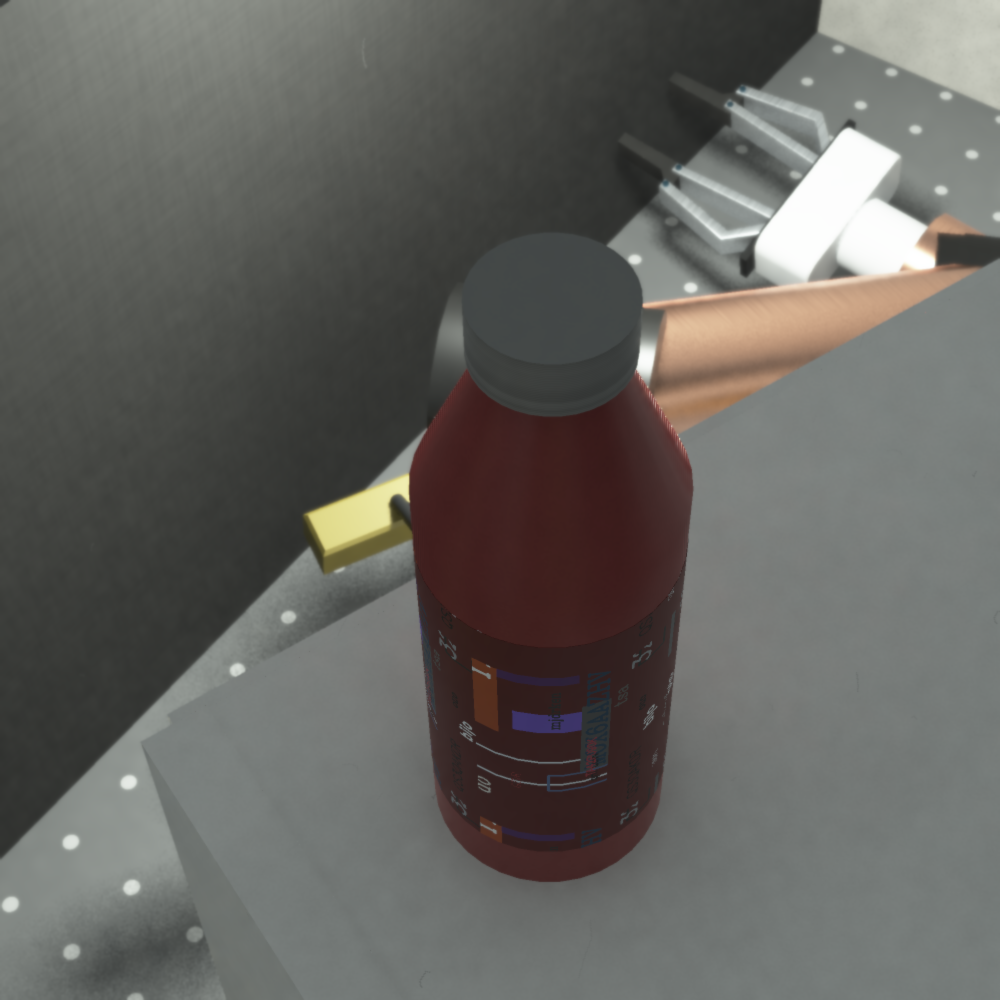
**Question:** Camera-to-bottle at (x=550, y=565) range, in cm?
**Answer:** 33.0

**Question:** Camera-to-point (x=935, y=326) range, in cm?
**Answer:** 52.3

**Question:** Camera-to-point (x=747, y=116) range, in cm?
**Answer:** 129.2

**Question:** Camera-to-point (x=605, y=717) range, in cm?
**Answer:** 37.0

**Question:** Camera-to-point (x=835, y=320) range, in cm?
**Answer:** 106.6

